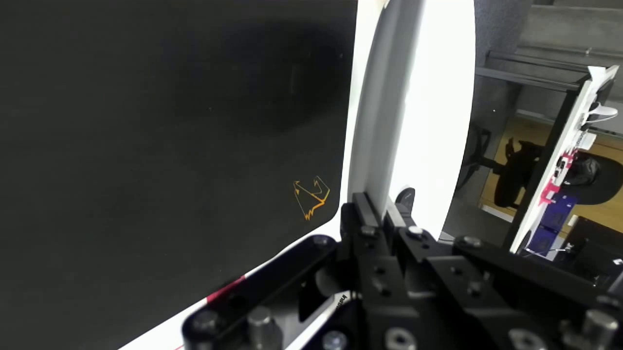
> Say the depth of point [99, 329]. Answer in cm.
25.2 cm
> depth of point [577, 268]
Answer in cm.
193.1 cm
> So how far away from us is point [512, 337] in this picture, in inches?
2.8 in
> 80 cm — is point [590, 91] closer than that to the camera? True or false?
false
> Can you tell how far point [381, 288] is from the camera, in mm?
89 mm
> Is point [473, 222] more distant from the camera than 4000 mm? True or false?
false
